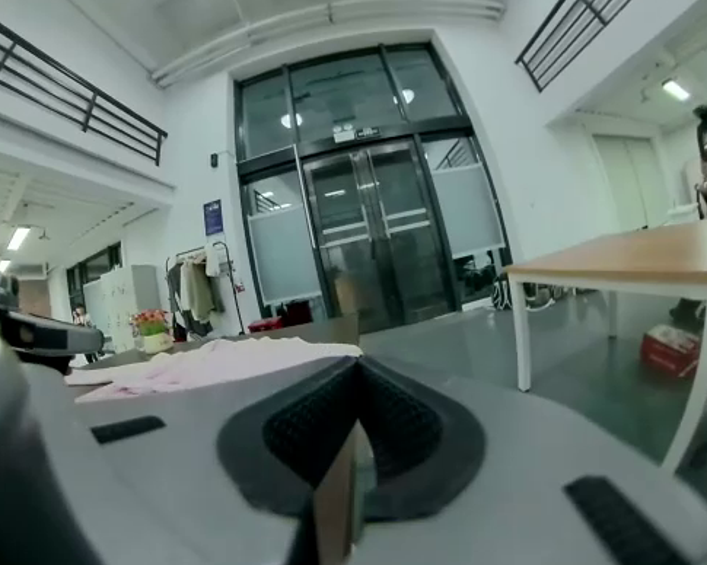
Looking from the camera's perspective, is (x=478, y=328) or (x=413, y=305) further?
(x=413, y=305)

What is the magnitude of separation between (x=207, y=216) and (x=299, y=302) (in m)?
1.713

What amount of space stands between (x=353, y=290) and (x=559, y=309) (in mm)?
2362

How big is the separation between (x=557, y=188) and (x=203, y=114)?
5380mm

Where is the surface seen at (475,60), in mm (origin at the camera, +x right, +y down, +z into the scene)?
(1890, -3313, 2046)

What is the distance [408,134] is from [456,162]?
0.797 m

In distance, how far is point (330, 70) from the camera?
2583 mm

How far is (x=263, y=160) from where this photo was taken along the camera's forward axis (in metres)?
2.665

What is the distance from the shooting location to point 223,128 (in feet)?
7.906

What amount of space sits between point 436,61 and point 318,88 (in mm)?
2069

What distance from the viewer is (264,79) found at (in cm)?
264.7

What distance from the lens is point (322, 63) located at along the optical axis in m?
2.570

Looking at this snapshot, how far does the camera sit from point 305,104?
2671 mm

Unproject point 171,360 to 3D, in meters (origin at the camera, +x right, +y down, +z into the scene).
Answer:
(-0.577, 0.266, 0.582)

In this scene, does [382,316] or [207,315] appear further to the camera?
[382,316]

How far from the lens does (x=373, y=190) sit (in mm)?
2670

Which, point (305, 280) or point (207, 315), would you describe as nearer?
point (207, 315)

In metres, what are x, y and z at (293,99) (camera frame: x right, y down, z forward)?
(-0.967, -2.830, 2.675)

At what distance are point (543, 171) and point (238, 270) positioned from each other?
4.272 meters

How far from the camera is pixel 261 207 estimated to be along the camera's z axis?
2858mm

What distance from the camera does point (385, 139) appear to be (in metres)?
2.542
